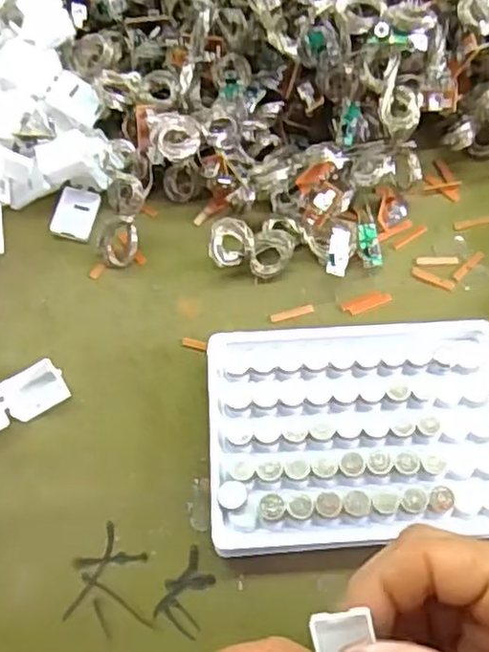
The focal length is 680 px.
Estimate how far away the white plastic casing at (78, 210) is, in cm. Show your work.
Opposite edges: (83, 188), (67, 238)
True span ≈ 2.7 cm
Apparent span = √((83 - 67)² + (238 - 188)²) = 52 px
Distance from the camera = focal length × true span / apparent span = 680 × 2.7 / 52 = 35.3 cm
